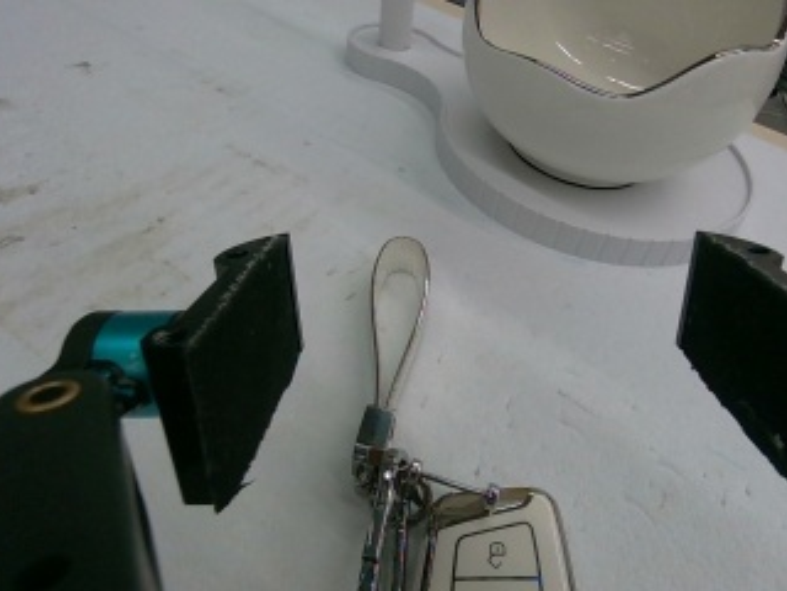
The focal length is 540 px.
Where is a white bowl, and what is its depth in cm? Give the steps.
Location: (638, 116)
Endpoints: (475, 93), (768, 93)
Span in pixels = 768 - 475 = 293 px
Physical span ≈ 11.4 cm
Depth = focal length × physical span / span in pixels = 540 × 11.4 / 293 = 21.0 cm
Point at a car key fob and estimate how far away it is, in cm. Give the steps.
Location: (495, 550)
Endpoints: (429, 539), (564, 539)
Span in pixels = 564 - 429 = 135 px
Physical span ≈ 3.3 cm
Depth = focal length × physical span / span in pixels = 540 × 3.3 / 135 = 13.2 cm
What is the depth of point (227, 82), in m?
0.29
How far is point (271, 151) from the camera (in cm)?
25.3
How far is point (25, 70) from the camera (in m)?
0.28
